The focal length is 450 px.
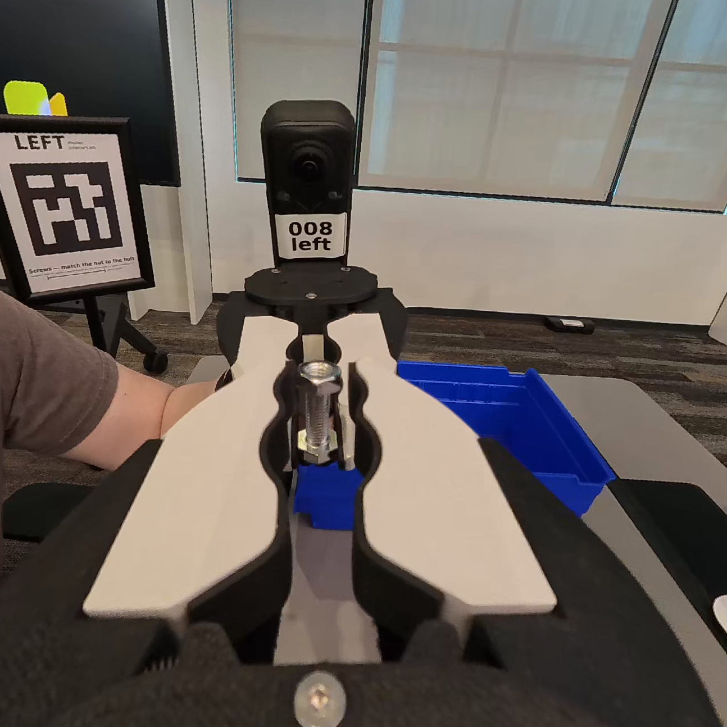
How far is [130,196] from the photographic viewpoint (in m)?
0.839

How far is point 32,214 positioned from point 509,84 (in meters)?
2.648

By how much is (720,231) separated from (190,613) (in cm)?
373.3

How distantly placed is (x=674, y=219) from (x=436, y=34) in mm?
1771

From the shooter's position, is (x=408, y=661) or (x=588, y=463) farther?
(x=588, y=463)

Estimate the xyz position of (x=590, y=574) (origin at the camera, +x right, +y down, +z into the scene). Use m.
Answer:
(0.034, 0.032, 0.070)

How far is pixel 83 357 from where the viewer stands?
40.5 centimetres

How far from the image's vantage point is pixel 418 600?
0.216ft

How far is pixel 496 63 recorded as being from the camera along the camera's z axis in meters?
2.594

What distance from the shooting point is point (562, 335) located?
119.07 inches

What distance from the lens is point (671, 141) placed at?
2.812 m

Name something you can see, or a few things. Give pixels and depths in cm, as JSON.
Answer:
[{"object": "table", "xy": [617, 418], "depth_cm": 72.2}, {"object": "blue bin", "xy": [517, 425], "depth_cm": 62.0}]

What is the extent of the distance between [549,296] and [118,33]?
2726mm

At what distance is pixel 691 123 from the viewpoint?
277.9 cm

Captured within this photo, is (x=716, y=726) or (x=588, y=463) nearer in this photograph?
(x=716, y=726)

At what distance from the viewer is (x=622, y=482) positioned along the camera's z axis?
22.95 inches

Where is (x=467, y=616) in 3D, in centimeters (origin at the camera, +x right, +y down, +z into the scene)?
(1.4, 3.5, 6.3)

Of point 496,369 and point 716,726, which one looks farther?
point 496,369
